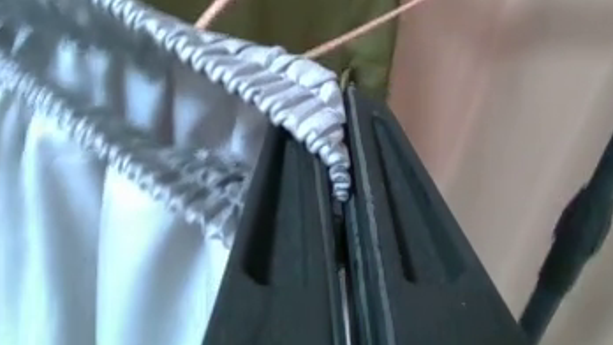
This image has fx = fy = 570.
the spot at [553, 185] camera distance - 664 mm
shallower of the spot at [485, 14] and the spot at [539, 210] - The spot at [485, 14]
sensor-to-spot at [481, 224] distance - 725 mm
